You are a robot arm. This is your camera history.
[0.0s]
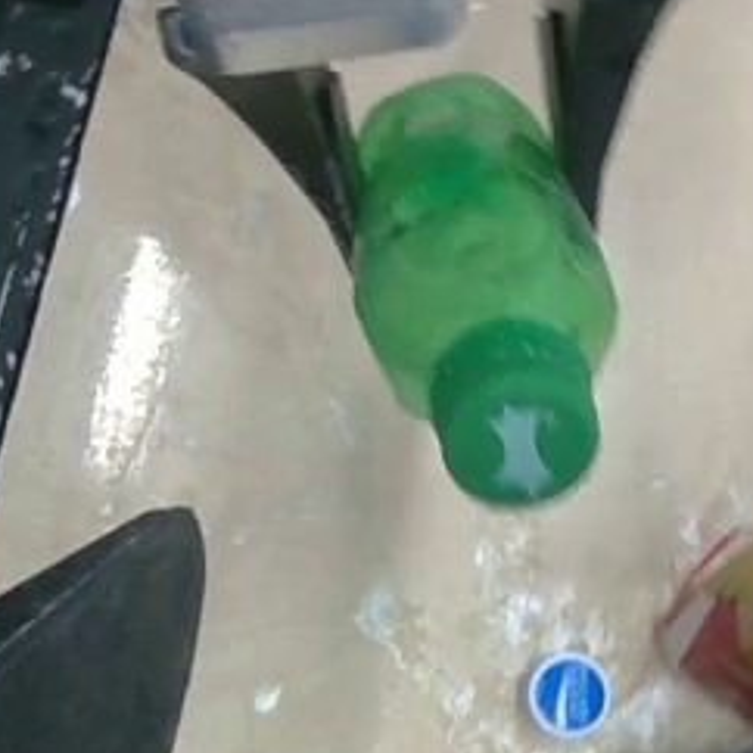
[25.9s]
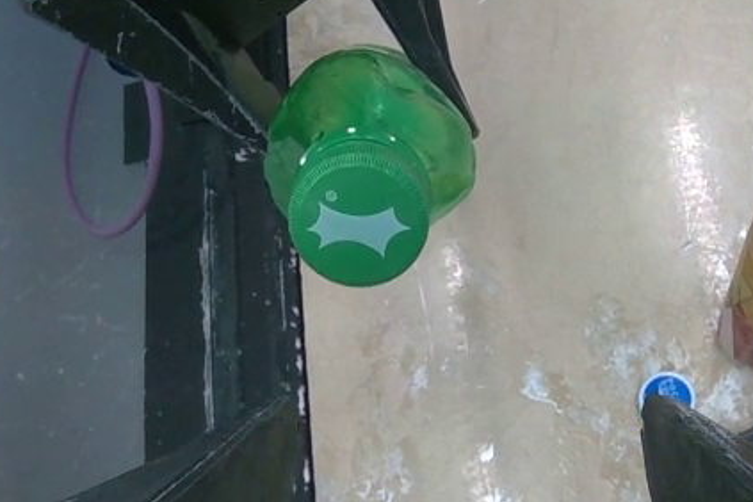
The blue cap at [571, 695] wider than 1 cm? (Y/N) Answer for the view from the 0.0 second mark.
Y

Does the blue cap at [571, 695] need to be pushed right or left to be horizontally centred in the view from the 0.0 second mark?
left

